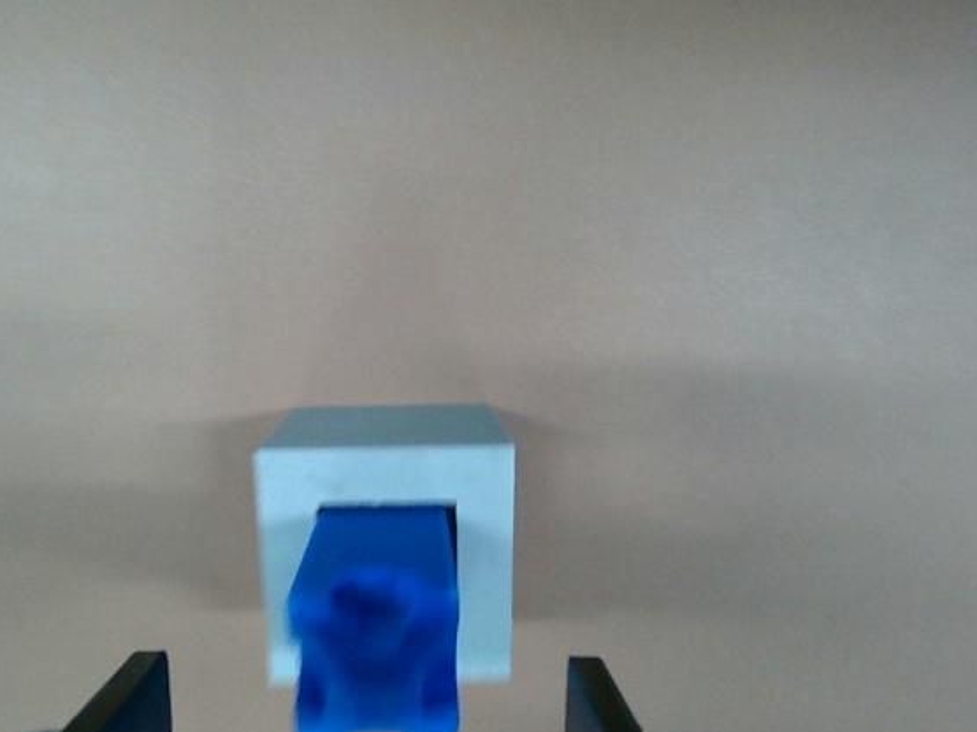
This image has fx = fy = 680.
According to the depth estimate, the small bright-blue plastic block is 186 millimetres from the camera.
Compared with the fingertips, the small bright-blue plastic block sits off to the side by 4 millimetres to the left.
